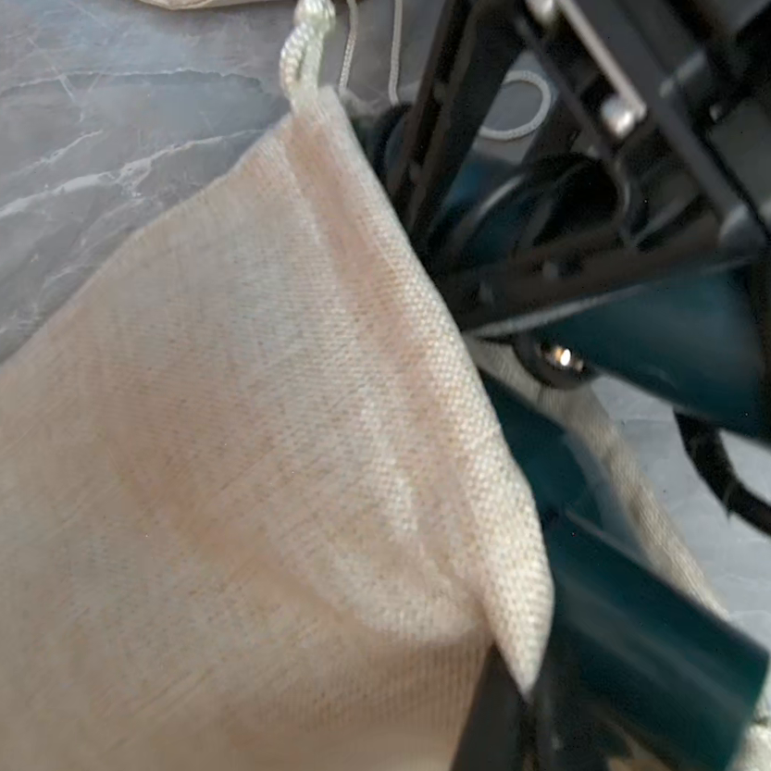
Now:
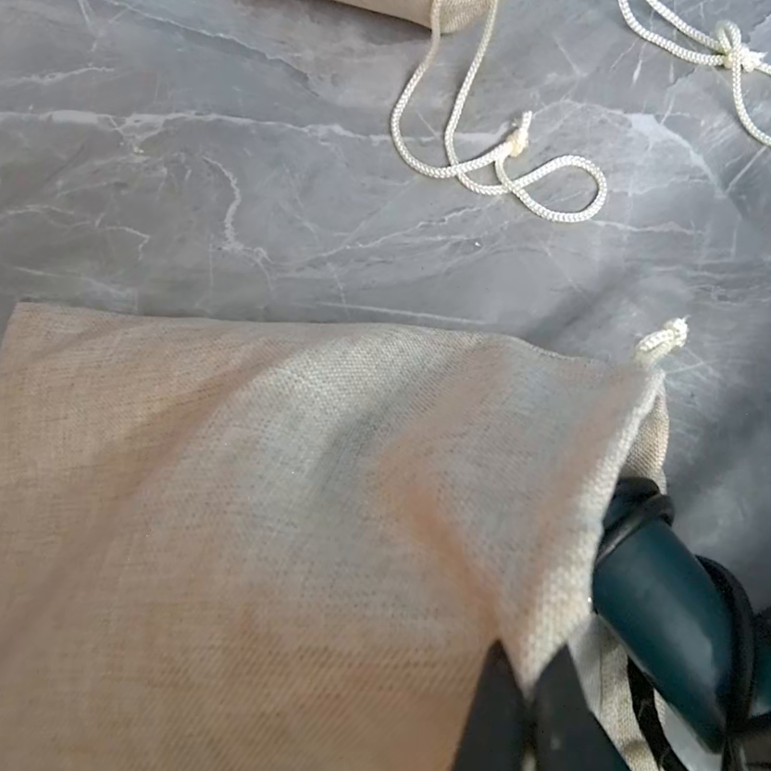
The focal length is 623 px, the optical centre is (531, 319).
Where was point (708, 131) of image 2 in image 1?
hidden
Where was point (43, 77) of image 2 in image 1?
[49, 156]
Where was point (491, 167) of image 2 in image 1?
hidden
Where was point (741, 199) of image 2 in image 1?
hidden
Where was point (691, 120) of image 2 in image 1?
out of view
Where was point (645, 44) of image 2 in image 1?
out of view
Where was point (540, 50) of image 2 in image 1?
out of view
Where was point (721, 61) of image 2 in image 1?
out of view
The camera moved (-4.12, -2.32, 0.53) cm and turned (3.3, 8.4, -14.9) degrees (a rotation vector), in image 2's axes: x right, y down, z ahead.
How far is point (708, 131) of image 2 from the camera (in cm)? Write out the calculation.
In image 1: hidden, so can't triangulate
Depth ≈ 27.2 cm
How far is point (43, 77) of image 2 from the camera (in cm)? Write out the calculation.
In image 1: (49, 156)
Lens distortion: small, but non-square pixels can throw off triangulation
Depth ≈ 26.2 cm
